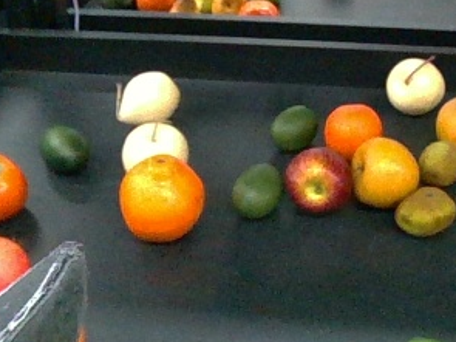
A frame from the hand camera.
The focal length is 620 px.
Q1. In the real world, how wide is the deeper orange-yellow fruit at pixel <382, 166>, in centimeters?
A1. about 8.1 centimeters

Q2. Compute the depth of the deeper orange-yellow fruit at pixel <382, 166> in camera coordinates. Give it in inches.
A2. about 29.1 inches

